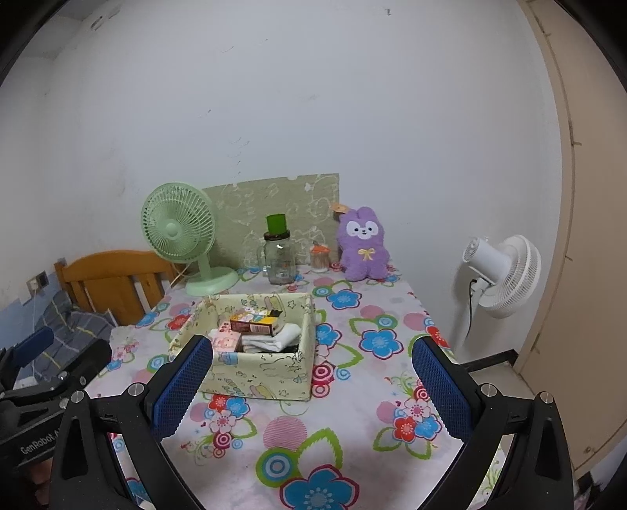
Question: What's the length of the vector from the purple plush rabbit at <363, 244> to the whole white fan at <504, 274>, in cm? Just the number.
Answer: 46.4

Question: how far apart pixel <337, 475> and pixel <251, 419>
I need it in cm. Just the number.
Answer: 14.0

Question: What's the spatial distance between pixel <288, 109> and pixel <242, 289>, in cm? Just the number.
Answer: 53.9

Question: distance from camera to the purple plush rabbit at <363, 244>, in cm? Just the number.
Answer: 62.6

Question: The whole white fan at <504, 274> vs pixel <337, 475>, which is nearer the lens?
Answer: pixel <337, 475>

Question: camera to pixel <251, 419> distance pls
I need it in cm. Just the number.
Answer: 27.8

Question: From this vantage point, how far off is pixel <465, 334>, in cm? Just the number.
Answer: 75.1

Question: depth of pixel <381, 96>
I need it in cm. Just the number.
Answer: 57.0

